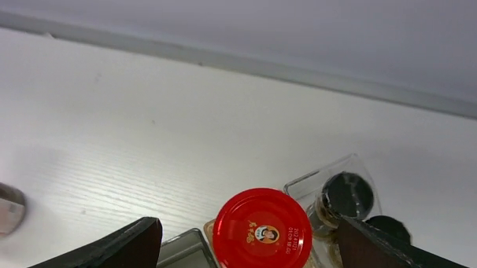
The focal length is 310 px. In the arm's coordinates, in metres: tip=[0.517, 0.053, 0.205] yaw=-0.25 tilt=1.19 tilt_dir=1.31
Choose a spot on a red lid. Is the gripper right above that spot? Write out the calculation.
Red lid: at (263, 236)
Spot straight below the gripper: (247, 240)
Error right in the picture: about 0.011 m
Error up in the picture: about 0.003 m
Picture right, in the arm's axes = (cos(yaw), sin(yaw)) = (cos(-0.25), sin(-0.25)) = (0.969, -0.247)
Picture up, in the arm's axes = (-sin(yaw), cos(yaw)) = (0.247, 0.969)
Move = error right * picture right + error up * picture up = 0.011 * (0.969, -0.247) + 0.003 * (0.247, 0.969) = (0.011, 0.000) m
Goal = tip + move = (0.517, 0.053) + (0.011, 0.000) = (0.528, 0.053) m
Length of the move = sqrt(0.011^2 + 0.000^2) = 0.011 m
Lined up (within 0.02 m)? 0.011 < 0.02, so yes
